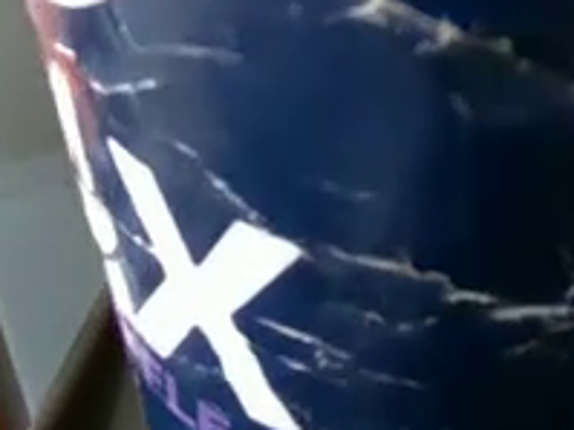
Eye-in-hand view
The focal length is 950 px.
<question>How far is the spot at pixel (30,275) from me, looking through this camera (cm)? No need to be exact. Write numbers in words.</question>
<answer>Twenty-four centimetres</answer>
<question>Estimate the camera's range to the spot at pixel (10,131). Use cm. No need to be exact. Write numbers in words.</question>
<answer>Twenty-eight centimetres</answer>
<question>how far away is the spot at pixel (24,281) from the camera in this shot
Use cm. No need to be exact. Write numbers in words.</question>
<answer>Twenty-four centimetres</answer>
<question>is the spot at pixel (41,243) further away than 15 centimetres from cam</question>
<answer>Yes</answer>
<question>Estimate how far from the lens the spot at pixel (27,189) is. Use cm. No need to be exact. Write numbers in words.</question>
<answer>Twenty-six centimetres</answer>
